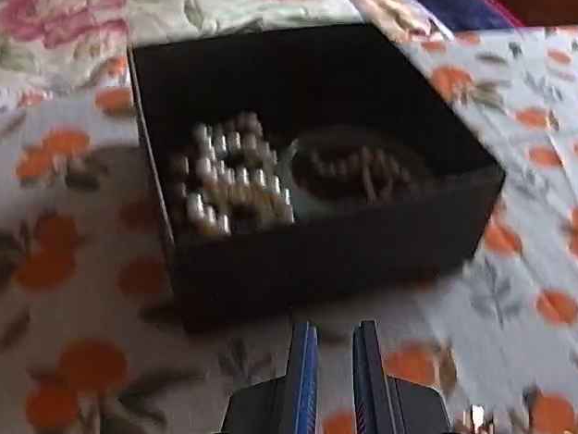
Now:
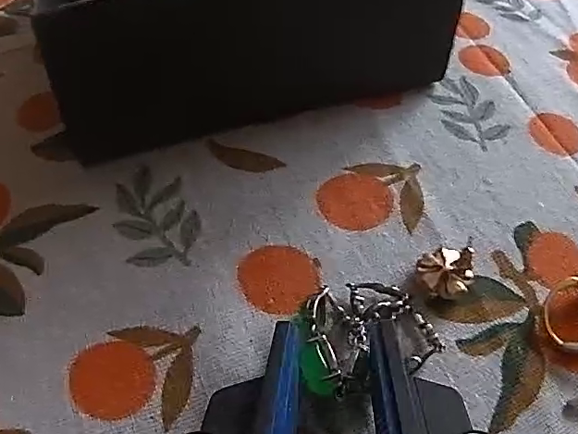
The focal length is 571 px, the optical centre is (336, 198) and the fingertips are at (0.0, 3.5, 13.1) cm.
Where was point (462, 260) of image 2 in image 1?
[485, 421]
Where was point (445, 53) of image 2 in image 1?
[474, 244]
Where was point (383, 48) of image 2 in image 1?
[428, 248]
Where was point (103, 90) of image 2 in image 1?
[218, 292]
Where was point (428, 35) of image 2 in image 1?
[464, 238]
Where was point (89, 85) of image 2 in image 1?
[209, 290]
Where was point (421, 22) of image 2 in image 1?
[460, 230]
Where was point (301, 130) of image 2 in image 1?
[361, 309]
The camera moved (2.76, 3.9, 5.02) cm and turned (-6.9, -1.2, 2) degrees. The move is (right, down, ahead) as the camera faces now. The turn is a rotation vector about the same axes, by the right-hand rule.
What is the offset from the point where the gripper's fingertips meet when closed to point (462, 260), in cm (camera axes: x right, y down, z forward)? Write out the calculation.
Same point in image 1: (485, 421)
Lens distortion: too large to triangulate
Depth by eye ≈ 14.3 cm
Right of the camera = (x - centre x) × depth / focal length = (462 - 336) × 14.3 / 571 = 3.2 cm
Down from the camera = (y - centre y) × depth / focal length = (260 - 198) × 14.3 / 571 = 1.6 cm
Offset = (right, down, depth) - fingertips = (3.2, 1.6, 14.3) - (0.0, 3.5, 13.1) = (3.2, -1.9, 1.2) cm
If I closed now, would that point be between the fingertips? no
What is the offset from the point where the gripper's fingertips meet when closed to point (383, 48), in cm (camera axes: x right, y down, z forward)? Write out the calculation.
Same point in image 1: (428, 248)
Lens distortion: small
With the camera's turn undone = (428, 248) rotated by (6.9, 1.2, -2) degrees = (441, 176)
Shift in y = 176 - 48 = 128 px
Pixels from centre = 176 - 198 = -22 px
Depth = (focal length × move down - pixels from centre × move ahead) / shift = (571 × 3.9 - (-22) × 5.02) / 128 = (2226.9 - (-110.44)) / 128 = 2337.34 / 128 = 18.3 cm
Right of the camera = (x - centre x) × depth / focal length = (383 - 336) × 18.3 / 571 = 1.5 cm
Down from the camera = (y - centre y) × depth / focal length = (48 - 198) × 18.3 / 571 = -4.8 cm
Offset = (right, down, depth) - fingertips = (1.5, -4.8, 18.3) - (0.0, 3.5, 13.1) = (1.5, -8.3, 5.2) cm
If I closed now, would that point be between the fingertips? no
